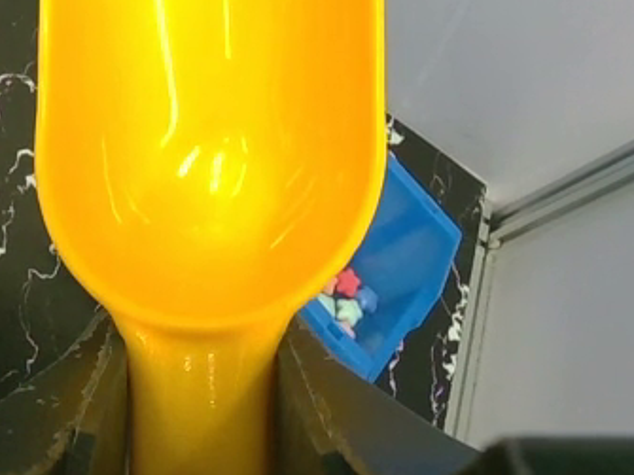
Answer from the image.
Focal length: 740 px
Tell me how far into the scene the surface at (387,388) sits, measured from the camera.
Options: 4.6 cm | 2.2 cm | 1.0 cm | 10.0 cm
10.0 cm
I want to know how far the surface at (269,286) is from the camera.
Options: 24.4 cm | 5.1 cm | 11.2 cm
11.2 cm
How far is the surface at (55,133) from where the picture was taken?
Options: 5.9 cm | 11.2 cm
11.2 cm
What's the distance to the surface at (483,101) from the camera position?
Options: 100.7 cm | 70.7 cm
70.7 cm
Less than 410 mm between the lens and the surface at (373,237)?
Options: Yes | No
No
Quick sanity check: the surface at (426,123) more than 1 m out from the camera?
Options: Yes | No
No
